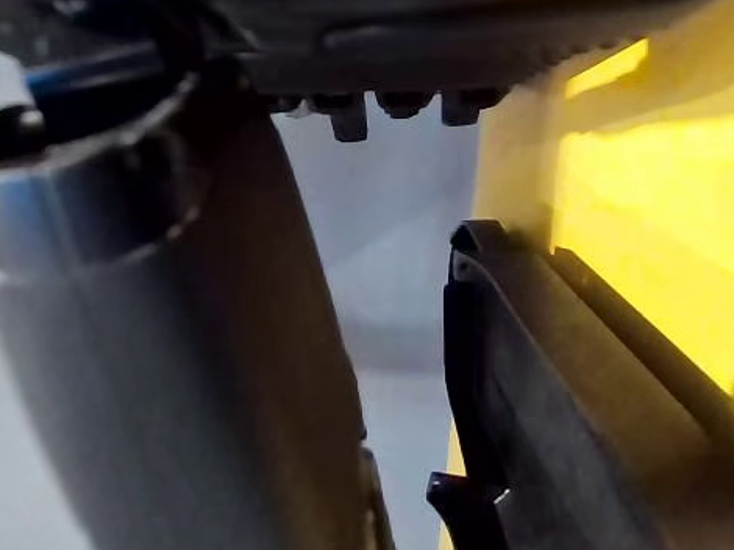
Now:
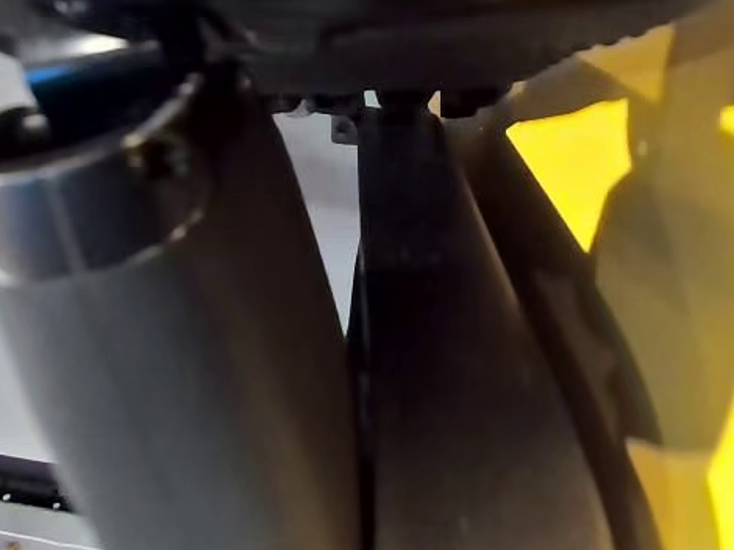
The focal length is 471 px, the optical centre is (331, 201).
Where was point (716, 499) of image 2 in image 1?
out of view
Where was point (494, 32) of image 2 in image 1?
on the gripper
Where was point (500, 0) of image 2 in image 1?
on the gripper
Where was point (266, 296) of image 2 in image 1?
on the gripper
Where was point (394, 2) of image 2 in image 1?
on the gripper
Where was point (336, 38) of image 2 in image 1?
on the gripper
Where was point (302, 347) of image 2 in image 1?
on the gripper
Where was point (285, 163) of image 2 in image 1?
on the gripper
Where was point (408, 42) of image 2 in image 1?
on the gripper
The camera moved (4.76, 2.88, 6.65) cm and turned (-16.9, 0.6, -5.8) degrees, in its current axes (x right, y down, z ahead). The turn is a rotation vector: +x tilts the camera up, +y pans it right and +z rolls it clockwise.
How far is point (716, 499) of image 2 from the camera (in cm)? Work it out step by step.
In image 1: out of view, so can't triangulate
Estimated depth ≈ 6.4 cm
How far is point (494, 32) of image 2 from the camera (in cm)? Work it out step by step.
In image 1: it moves with the camera, so can't triangulate
Estimated depth ≈ 4.8 cm
